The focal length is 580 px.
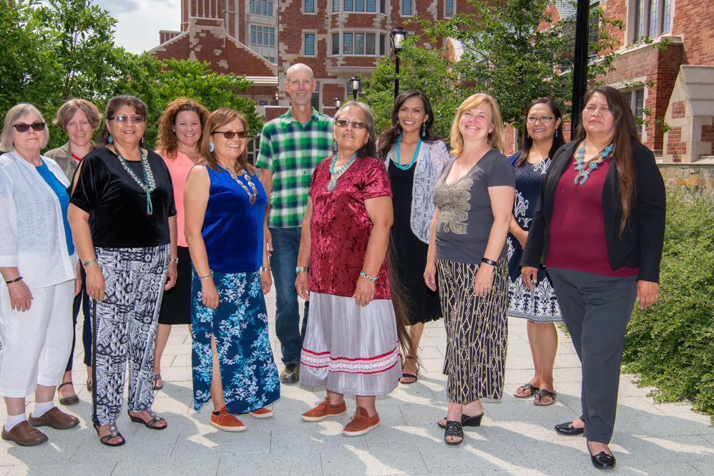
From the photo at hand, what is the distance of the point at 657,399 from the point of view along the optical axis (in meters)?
4.53

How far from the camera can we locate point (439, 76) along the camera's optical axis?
776 inches

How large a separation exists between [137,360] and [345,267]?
5.16ft

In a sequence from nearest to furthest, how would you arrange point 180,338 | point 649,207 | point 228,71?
point 649,207 → point 180,338 → point 228,71

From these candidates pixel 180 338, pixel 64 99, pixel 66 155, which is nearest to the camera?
pixel 66 155

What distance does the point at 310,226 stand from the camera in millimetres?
4181

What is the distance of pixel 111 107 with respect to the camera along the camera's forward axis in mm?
3788

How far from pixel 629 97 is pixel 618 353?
53.0 ft

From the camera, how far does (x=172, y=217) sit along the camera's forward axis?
4.13 metres

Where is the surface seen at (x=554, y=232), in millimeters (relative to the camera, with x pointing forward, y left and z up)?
(3721, -1249, 32)

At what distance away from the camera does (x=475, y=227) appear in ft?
12.4

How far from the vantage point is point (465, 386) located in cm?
393

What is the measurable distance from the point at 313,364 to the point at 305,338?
0.61ft

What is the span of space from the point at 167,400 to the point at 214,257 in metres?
1.49

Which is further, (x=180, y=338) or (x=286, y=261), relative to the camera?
(x=180, y=338)

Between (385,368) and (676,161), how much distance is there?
46.6ft

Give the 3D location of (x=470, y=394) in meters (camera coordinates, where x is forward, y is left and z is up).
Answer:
(3.93, -0.76, -1.05)

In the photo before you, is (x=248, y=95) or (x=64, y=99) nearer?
(x=64, y=99)

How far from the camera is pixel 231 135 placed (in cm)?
387

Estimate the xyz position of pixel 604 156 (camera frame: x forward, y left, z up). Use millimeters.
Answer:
(3547, -1492, 491)

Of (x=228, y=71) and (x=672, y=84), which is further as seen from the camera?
(x=228, y=71)

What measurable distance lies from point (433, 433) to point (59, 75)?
905 centimetres

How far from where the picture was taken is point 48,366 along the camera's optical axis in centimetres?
401
